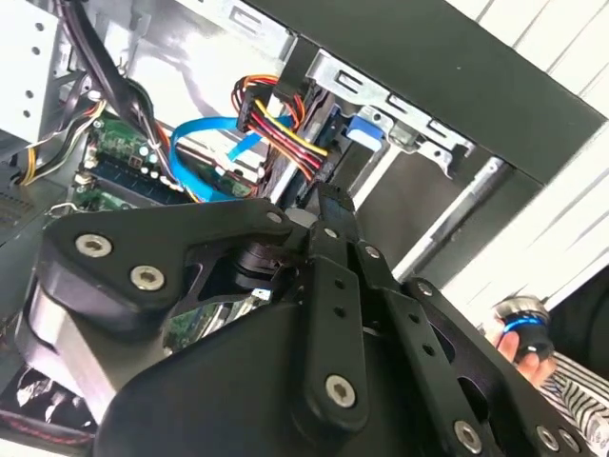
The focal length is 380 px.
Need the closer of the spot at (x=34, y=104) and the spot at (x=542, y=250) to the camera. The spot at (x=34, y=104).
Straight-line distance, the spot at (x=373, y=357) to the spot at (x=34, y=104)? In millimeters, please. 181 mm.
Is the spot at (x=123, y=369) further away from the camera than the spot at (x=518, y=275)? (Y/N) N.
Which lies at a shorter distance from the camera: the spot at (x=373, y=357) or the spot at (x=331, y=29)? The spot at (x=373, y=357).
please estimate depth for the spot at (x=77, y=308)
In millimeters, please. 70 mm.
